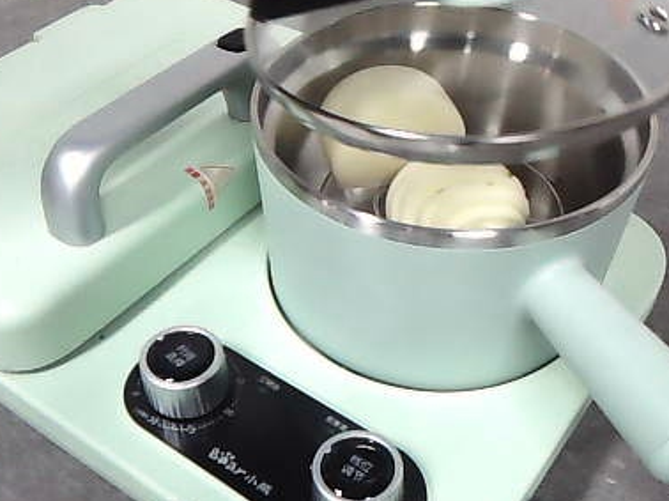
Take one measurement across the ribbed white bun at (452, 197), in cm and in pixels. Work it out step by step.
True span ≈ 5.6 cm
Edges: (388, 195), (528, 201)
Apparent span = √((528 - 388)² + (201 - 195)²) = 140 px
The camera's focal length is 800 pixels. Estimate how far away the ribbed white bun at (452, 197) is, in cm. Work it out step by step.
Depth = focal length · true span / apparent span = 800 · 5.6 / 140 = 32.0 cm
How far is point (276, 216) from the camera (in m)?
0.31
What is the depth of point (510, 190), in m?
0.31
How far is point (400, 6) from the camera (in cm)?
35.8
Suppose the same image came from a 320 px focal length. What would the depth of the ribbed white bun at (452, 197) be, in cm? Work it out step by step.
Depth = focal length · true span / apparent span = 320 · 5.6 / 140 = 12.8 cm
